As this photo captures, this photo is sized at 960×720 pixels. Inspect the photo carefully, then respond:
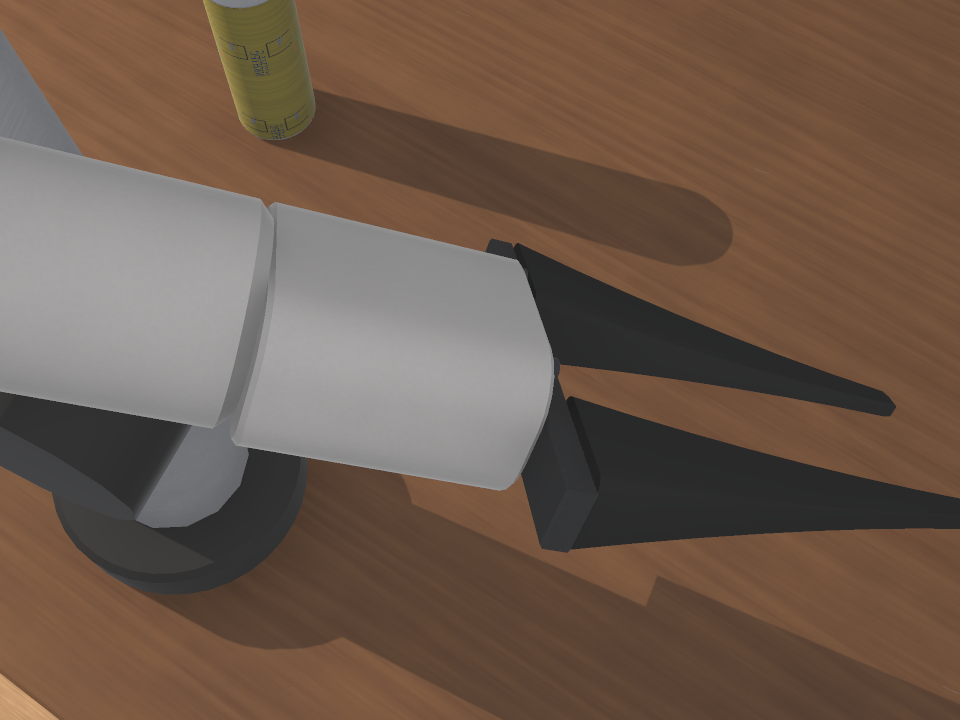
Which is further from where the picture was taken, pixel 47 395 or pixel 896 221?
pixel 896 221

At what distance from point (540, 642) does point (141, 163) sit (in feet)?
1.348

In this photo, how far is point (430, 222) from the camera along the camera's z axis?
71.7 centimetres

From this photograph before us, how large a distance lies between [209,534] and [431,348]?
1.417ft

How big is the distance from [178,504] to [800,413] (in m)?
0.366

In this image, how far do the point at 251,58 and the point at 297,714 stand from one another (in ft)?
1.260

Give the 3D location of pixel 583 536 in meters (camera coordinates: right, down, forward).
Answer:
(0.018, 0.031, 0.195)

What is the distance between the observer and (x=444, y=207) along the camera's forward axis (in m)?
0.722

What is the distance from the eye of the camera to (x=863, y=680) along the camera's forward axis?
596 mm

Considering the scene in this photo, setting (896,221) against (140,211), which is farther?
(896,221)

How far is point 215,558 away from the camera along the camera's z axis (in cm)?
58.6

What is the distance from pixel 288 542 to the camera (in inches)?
24.64

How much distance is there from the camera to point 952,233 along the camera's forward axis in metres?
0.717

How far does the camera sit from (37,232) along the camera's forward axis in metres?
0.178

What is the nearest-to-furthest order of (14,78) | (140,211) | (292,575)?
1. (140,211)
2. (14,78)
3. (292,575)

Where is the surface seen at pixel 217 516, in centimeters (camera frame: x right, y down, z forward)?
(-14.3, 8.5, 59.6)

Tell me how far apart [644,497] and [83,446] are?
0.962 ft

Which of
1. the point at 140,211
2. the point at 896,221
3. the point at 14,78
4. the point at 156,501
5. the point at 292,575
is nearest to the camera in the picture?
the point at 140,211

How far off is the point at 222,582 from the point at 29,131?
32.8cm

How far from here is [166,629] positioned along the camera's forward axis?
1.984 ft

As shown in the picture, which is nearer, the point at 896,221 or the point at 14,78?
the point at 14,78

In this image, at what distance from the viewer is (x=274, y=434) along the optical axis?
0.194m

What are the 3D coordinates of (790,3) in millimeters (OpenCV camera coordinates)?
(227, -261, 799)
